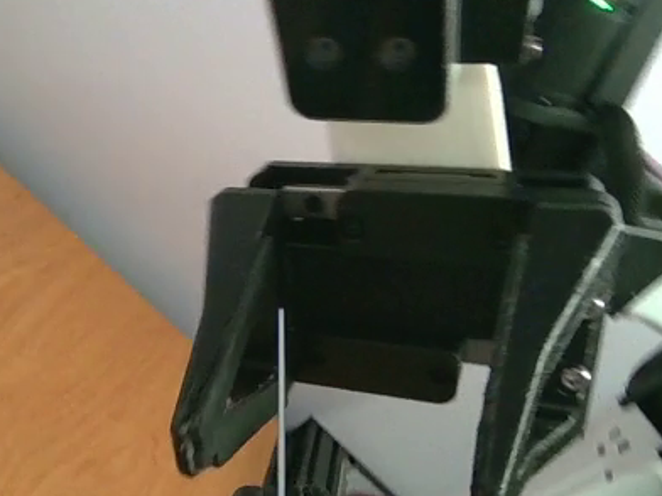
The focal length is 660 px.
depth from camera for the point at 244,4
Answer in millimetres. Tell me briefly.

The point at 244,4 appears at a camera distance of 712 millimetres.

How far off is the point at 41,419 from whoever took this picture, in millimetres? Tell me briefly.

The range from the camera to the point at 41,419 is 513 millimetres.

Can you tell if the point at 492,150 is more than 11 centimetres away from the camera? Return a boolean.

true

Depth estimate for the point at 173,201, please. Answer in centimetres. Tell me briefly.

The camera sees the point at 173,201 at a depth of 77.4 centimetres.

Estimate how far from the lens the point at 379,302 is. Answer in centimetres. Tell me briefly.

The point at 379,302 appears at a camera distance of 19.5 centimetres.

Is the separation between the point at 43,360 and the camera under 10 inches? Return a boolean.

false

